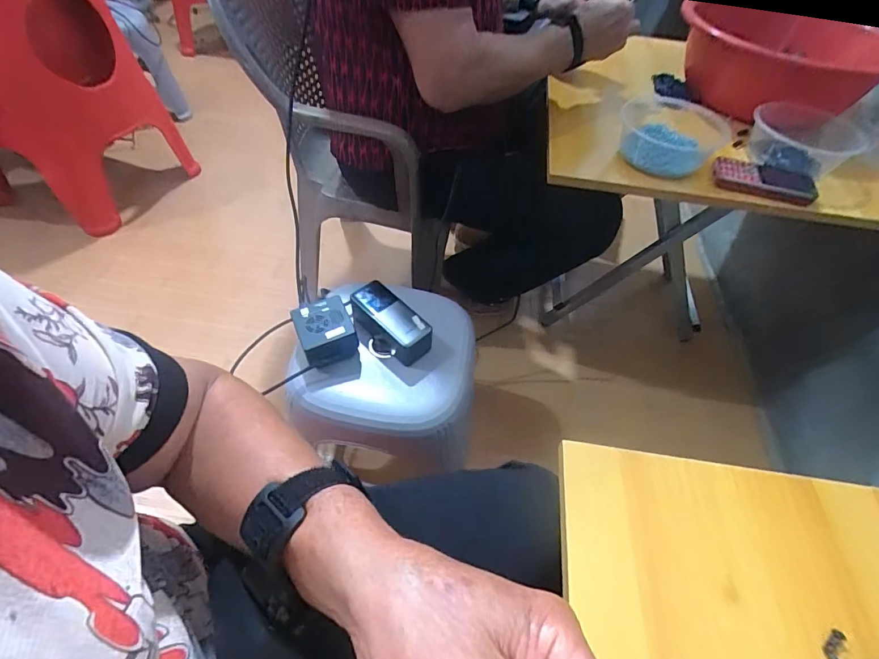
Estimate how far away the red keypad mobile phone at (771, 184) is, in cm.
61.2
